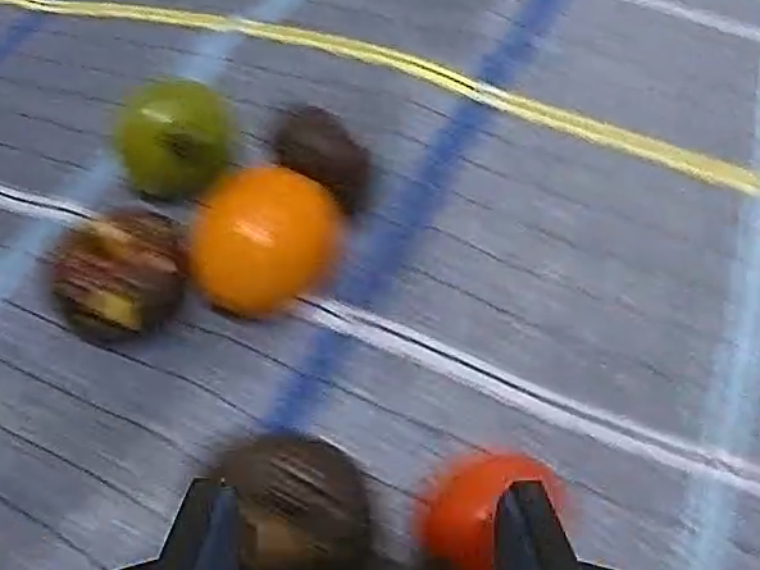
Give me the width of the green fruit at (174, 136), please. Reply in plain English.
Around 0.038 metres, I'd say.
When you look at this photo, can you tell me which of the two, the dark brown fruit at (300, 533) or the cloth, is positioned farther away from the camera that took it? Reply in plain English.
The cloth.
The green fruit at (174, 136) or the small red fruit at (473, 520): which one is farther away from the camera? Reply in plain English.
Probably the green fruit.
